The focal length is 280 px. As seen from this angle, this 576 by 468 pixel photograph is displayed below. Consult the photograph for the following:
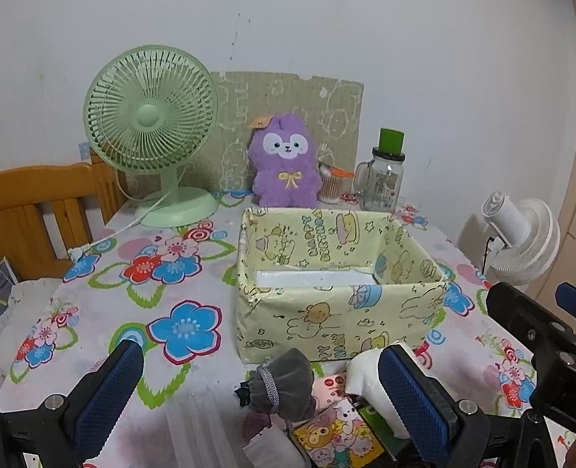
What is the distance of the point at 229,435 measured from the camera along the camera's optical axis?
18.7cm

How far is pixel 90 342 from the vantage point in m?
0.24

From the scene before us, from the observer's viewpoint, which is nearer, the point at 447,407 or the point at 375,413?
the point at 447,407

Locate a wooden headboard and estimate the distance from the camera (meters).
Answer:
(21,211), 0.541 meters

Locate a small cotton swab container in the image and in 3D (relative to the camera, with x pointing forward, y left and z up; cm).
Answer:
(331, 186), at (61.9, -9.7, 10.5)

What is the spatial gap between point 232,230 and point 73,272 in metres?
0.28

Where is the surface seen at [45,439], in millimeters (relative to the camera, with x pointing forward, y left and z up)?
(35, 58, -48)

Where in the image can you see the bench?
[2,185]

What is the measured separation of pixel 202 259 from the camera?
40.8 cm

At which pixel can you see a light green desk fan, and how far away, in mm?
(151, 124), 362 mm

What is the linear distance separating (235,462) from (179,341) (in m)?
0.15

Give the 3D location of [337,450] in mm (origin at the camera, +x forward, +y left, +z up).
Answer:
(159, -40, -154)

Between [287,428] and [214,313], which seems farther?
[214,313]

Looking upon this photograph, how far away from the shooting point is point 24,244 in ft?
1.92

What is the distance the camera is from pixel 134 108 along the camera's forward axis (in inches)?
13.52

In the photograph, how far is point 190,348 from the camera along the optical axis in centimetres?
26.4

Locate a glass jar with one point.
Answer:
(385, 179)

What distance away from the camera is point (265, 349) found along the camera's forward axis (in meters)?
0.24

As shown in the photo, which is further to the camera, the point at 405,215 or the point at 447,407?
the point at 405,215

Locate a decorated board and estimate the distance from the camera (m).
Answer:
(316, 110), 0.612 m

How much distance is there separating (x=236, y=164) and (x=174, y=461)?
0.60 m

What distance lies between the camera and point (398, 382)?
8.7cm

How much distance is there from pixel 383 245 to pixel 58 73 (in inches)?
31.34
